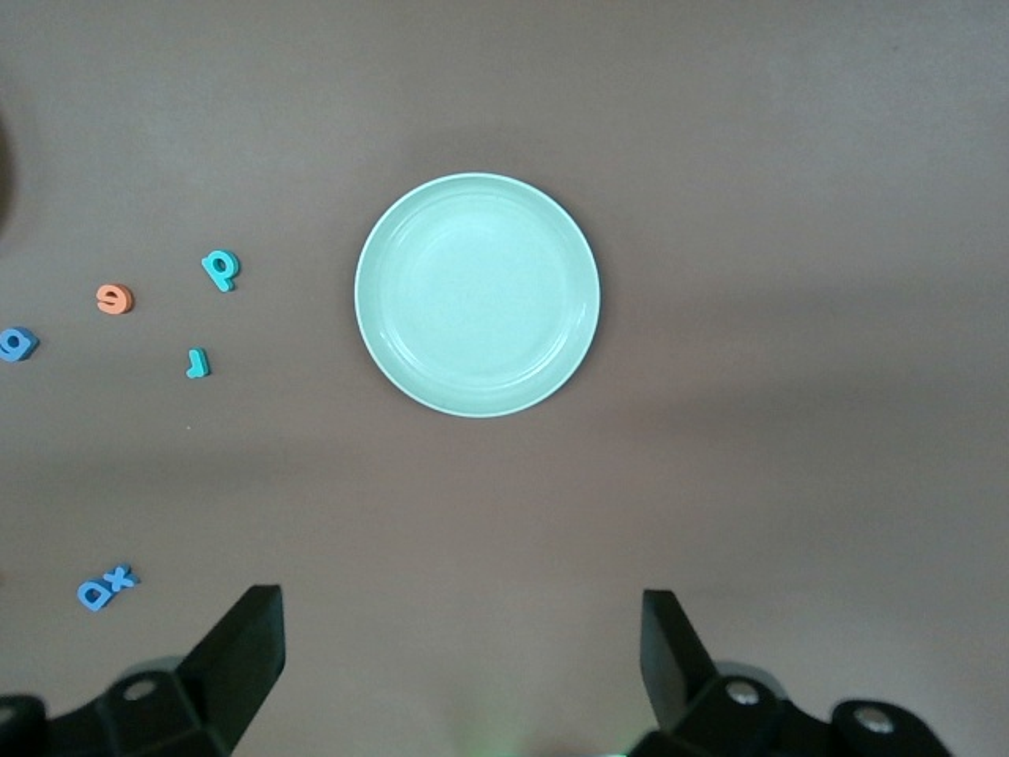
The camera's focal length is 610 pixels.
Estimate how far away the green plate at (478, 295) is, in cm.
49.8
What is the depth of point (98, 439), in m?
0.57
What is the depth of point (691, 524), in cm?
57.4
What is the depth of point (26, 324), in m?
0.54
